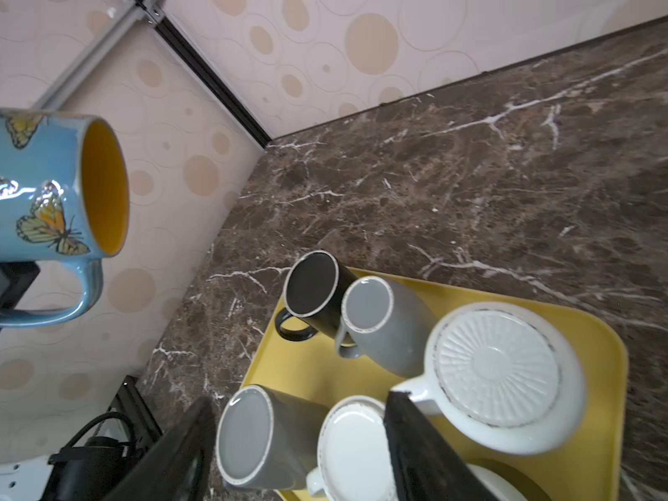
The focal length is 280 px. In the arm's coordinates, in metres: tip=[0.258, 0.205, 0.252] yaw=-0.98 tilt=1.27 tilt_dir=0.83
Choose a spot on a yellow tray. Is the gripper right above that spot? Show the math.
Yellow tray: pixel (313, 368)
Spot straight below the gripper: (468, 466)
Error right in the image ≈ -0.154 m
Error up in the image ≈ 0.109 m
Image right, in the arm's axes = (cos(yaw), sin(yaw)) = (cos(-0.98), sin(-0.98)) = (0.557, -0.830)
Image up, in the arm's axes = (-sin(yaw), cos(yaw)) = (0.830, 0.557)
Move = error right × image right + error up × image up = -0.154 × (0.557, -0.830) + 0.109 × (0.830, 0.557) = (0.005, 0.189) m
Target = tip + move = (0.258, 0.205) + (0.005, 0.189) = (0.263, 0.394) m
Length of the move = √(0.005² + 0.189²) = 0.189 m
Lined up (within 0.02 m)? 0.189 ≥ 0.02, so no
